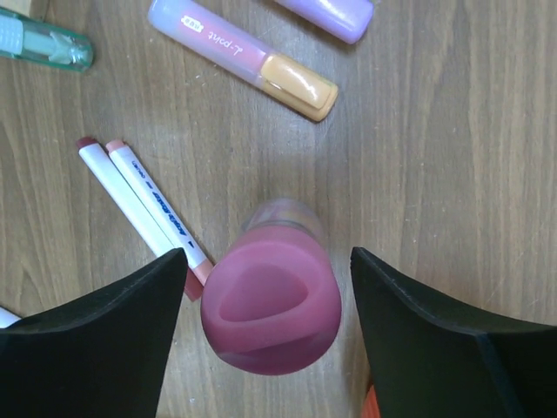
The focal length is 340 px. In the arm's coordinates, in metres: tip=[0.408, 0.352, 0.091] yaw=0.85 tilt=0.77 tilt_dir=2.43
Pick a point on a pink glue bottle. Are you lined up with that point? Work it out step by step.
Pink glue bottle: at (271, 300)
Spot straight below the gripper: (266, 256)
Gap right in the picture ≈ 0.003 m
Gap up in the picture ≈ 0.001 m
Picture right, in the arm's axes = (cos(yaw), sin(yaw)) = (cos(0.85), sin(0.85)) = (0.660, 0.751)
Picture up, in the arm's axes = (-sin(yaw), cos(yaw)) = (-0.751, 0.660)
Move = gap right × picture right + gap up × picture up = 0.003 × (0.660, 0.751) + 0.001 × (-0.751, 0.660) = (0.001, 0.003) m
Goal = tip + move = (0.408, 0.352) + (0.001, 0.003) = (0.409, 0.355) m
Length of the move = √(0.001² + 0.003²) = 0.003 m
Lined up (within 0.02 m)? 0.003 < 0.02, so yes
